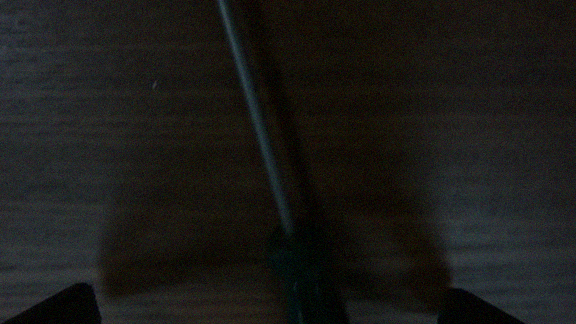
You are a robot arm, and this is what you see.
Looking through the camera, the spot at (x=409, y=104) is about 8.2 cm away.
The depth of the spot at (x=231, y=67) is 7.9 cm.
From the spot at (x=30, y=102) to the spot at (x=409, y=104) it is 8.5 cm.
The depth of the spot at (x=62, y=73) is 7.8 cm.
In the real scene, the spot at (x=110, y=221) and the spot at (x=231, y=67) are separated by 4.9 cm, point to point.
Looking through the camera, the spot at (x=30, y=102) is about 7.9 cm away.
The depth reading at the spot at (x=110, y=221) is 8.9 cm.
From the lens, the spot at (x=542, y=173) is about 8.8 cm away.
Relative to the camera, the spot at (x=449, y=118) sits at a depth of 8.3 cm.
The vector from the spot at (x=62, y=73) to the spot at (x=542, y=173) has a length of 11.2 cm.
